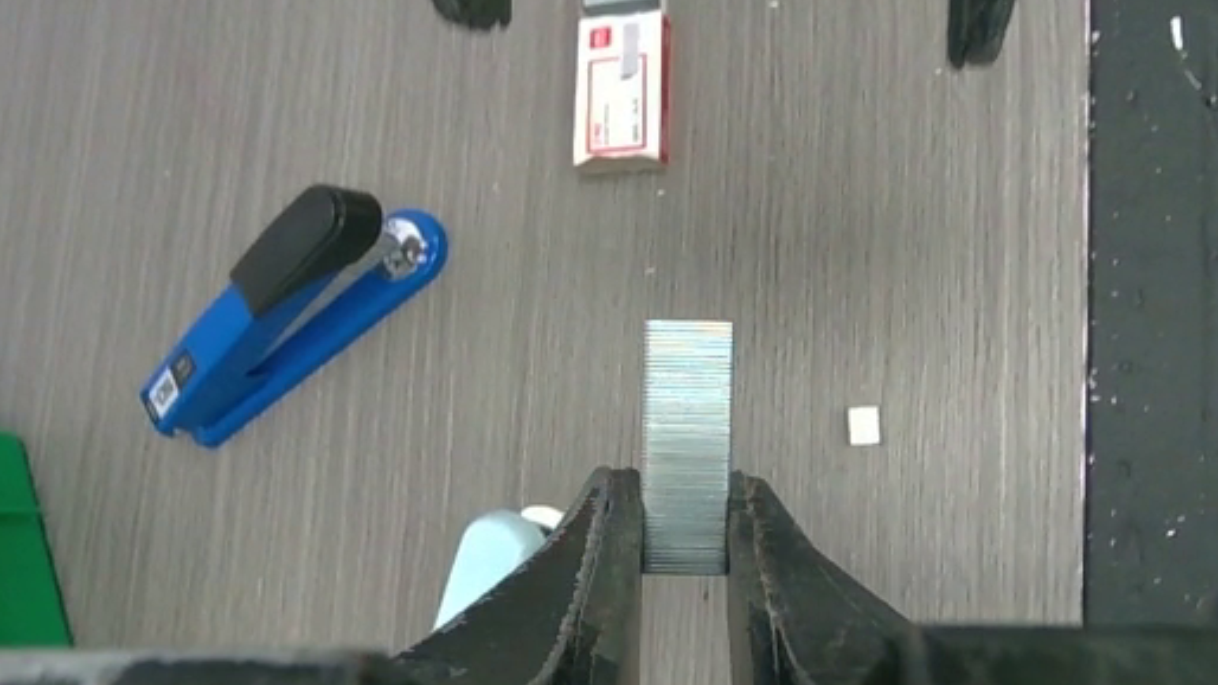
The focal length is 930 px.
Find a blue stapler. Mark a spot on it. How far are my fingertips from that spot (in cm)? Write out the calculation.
Where the fingertips would meet: pixel (680, 494), depth ≈ 14.9 cm
Blue stapler: pixel (328, 269), depth ≈ 37.6 cm
Ahead = object depth - fingertip depth = 37.6 - 14.9 = 22.7 cm
Right of the fingertips ≈ -14.8 cm
Down from the fingertips ≈ -6.3 cm
Distance = √(ahead² + right² + down²) = √(22.7² + (-14.8)² + (-6.3)²) = 27.8 cm
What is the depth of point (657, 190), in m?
0.400
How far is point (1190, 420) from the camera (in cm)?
33.5
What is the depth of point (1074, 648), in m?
0.036
